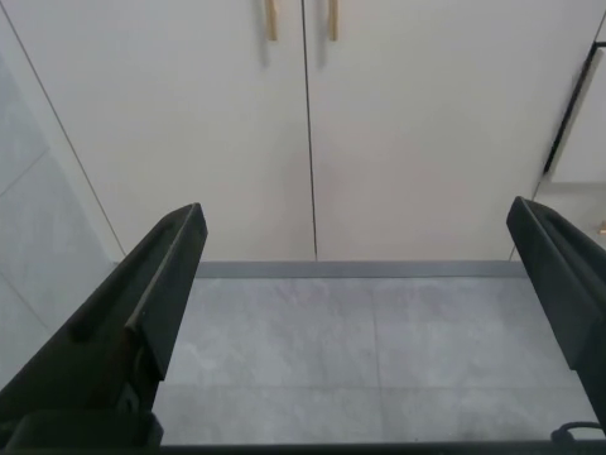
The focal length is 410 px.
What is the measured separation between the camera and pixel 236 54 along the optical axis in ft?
1.897

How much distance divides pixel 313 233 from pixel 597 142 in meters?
0.519

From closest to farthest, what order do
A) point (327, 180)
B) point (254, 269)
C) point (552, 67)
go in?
point (552, 67) → point (327, 180) → point (254, 269)

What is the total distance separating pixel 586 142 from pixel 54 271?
91.0cm

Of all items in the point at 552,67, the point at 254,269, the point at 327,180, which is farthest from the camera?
the point at 254,269

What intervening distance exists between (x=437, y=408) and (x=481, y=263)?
346 millimetres

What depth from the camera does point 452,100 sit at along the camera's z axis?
0.606 m

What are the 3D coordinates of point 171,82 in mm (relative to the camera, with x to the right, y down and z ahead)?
(-192, -212, 613)

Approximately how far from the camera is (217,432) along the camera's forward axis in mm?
741

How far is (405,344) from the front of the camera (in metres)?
0.846

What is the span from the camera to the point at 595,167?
2.212ft

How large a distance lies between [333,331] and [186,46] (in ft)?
2.001

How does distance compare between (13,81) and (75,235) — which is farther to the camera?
(75,235)

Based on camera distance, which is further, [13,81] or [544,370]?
[544,370]

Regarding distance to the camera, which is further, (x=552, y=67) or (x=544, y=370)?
(x=544, y=370)

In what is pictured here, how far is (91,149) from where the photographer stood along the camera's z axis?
702mm

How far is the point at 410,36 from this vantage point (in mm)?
544

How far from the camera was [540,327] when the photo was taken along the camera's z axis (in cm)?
83.9

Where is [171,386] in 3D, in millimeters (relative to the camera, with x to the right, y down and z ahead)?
(-259, 312, 818)

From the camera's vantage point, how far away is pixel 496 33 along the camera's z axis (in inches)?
21.05

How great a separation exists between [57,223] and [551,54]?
2.674 ft

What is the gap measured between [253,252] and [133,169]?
278mm

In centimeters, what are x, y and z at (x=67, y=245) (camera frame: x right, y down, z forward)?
(-41.3, 3.2, 74.3)
